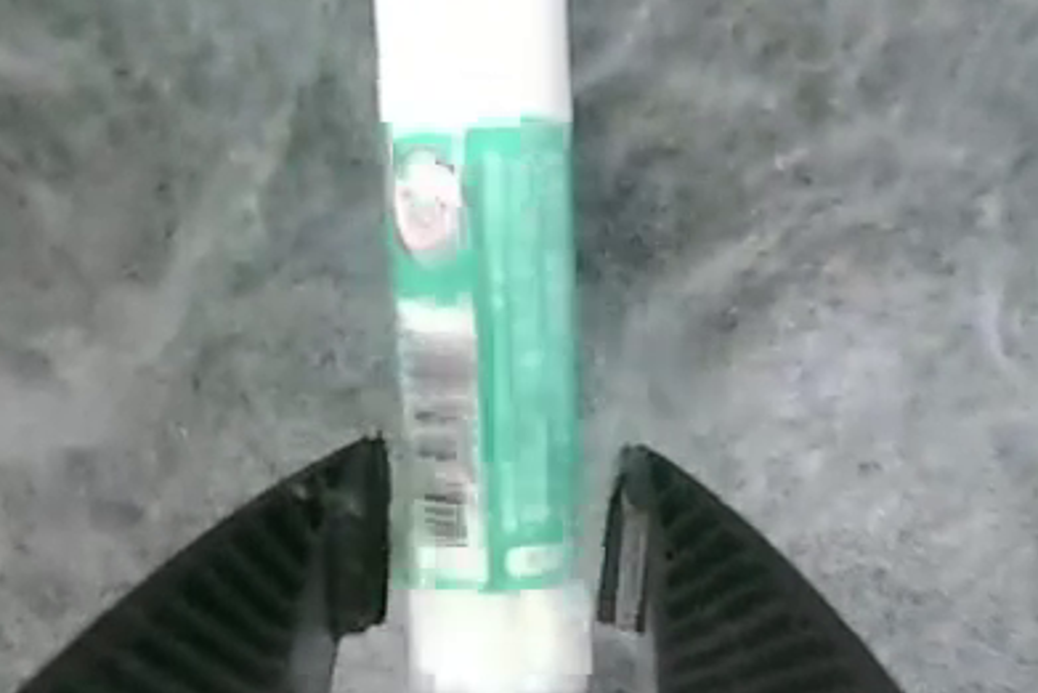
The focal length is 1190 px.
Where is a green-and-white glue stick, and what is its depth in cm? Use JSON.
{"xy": [479, 242], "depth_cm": 12.4}
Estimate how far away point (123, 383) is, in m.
0.157
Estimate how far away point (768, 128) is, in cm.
13.8
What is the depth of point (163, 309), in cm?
15.2
